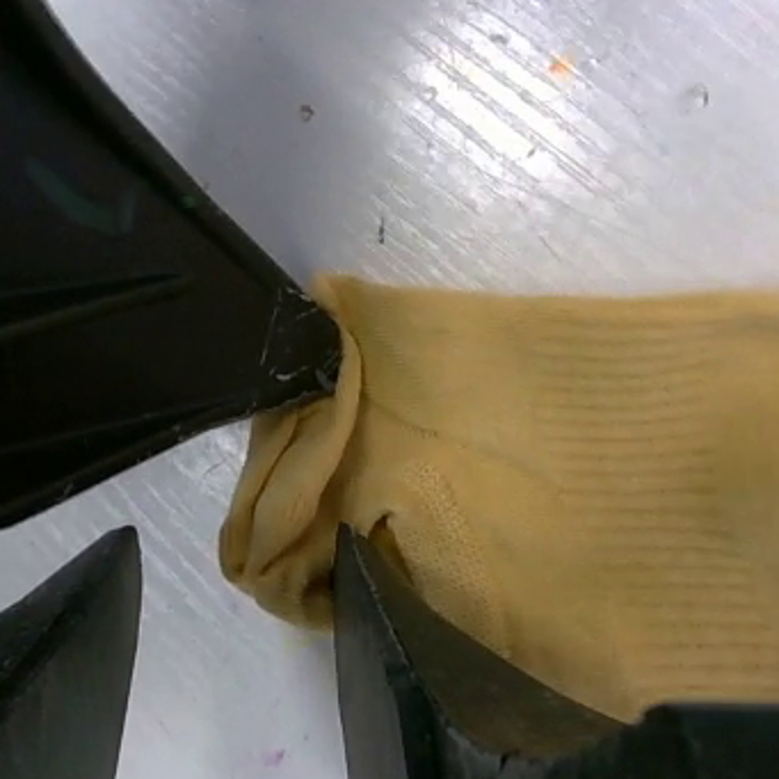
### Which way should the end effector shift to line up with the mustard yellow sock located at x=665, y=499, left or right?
It's right for the mustard yellow sock located at x=665, y=499.

